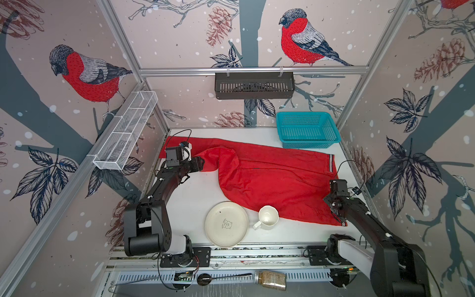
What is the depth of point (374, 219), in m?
0.53
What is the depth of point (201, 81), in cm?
104.6
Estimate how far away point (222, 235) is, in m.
0.80
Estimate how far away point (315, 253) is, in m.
0.74
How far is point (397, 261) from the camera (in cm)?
44.4
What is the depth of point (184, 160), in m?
0.79
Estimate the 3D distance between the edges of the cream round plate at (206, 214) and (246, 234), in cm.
20.7
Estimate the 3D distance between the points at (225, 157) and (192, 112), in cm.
42.2
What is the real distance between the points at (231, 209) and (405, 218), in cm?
73.9
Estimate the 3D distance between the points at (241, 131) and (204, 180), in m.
0.45
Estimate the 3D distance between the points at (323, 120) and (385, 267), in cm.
84.8
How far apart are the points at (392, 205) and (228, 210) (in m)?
0.75
